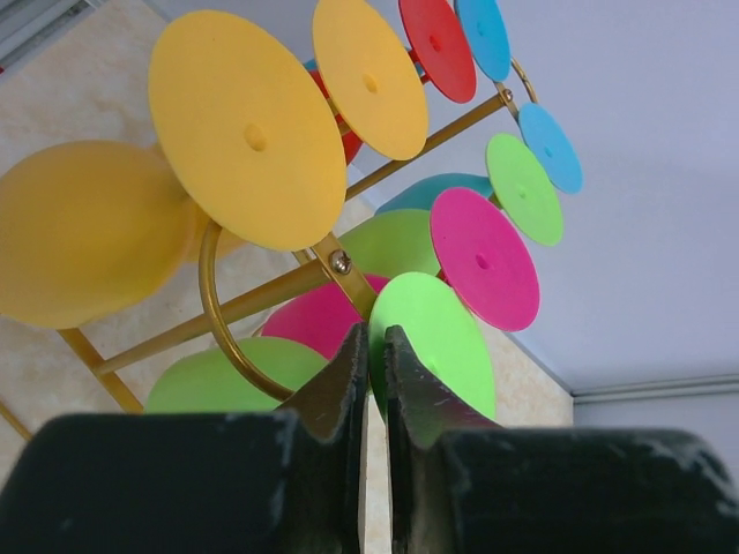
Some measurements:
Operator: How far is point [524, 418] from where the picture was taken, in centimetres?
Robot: 86.4 centimetres
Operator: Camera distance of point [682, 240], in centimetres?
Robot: 65.5 centimetres
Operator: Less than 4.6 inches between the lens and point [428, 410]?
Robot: yes
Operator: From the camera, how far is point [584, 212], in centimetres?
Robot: 65.6 centimetres
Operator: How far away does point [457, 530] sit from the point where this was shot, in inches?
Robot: 1.3 inches
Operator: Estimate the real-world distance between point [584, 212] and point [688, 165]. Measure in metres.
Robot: 0.138 metres
